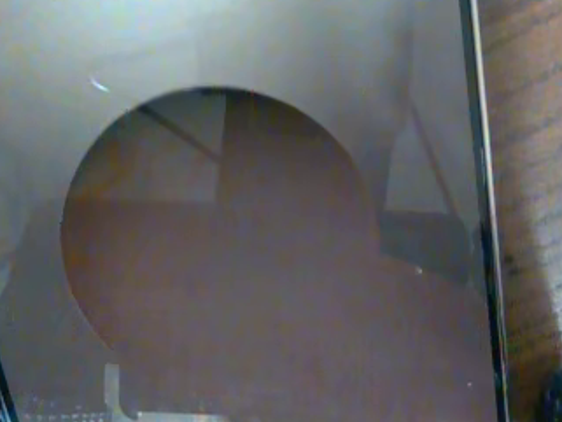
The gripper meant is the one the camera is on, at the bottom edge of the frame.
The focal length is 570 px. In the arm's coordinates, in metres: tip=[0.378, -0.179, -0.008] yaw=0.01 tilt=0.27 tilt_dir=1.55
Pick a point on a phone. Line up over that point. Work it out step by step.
Phone: pixel (216, 186)
Where the gripper would land: (266, 404)
Error right in the picture ≈ -0.008 m
Error up in the picture ≈ 0.037 m
Picture right, in the arm's axes = (cos(yaw), sin(yaw)) = (cos(0.01), sin(0.01)) = (1.000, 0.010)
Picture up, in the arm's axes = (-sin(yaw), cos(yaw)) = (-0.010, 1.000)
Move = error right × picture right + error up × picture up = -0.008 × (1.000, 0.010) + 0.037 × (-0.010, 1.000) = (-0.008, 0.037) m
New position = tip + move = (0.378, -0.179) + (-0.008, 0.037) = (0.370, -0.142) m
Length of the move = √((-0.008)² + 0.037²) = 0.038 m
Lined up before the move (within 0.02 m)? 0.038 ≥ 0.02, so no
